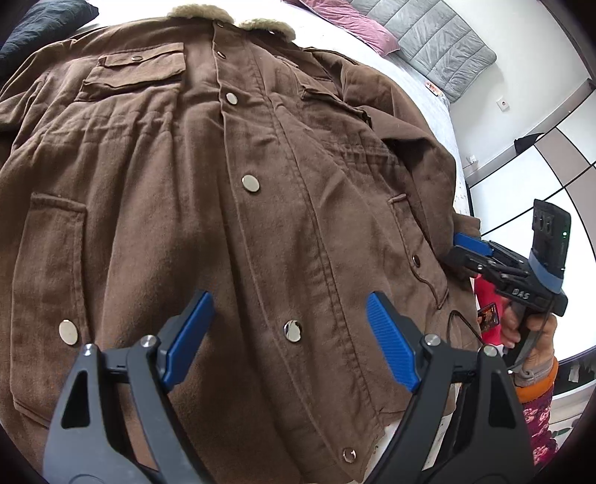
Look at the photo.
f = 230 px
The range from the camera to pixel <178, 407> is 82 millimetres.
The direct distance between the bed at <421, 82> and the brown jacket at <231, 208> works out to 1478 millimetres.
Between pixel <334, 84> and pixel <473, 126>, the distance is 1695 millimetres.
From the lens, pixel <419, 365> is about 61 millimetres away.
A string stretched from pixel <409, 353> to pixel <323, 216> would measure 135 millimetres.
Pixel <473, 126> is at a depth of 1188 millimetres.
